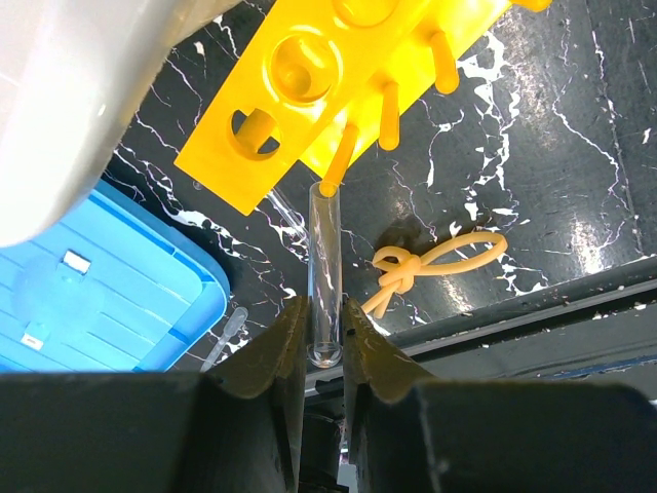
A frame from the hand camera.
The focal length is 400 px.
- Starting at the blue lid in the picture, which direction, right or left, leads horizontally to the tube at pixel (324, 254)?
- Right.
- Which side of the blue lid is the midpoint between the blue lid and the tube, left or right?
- Right.
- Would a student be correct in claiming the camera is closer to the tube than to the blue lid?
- Yes.
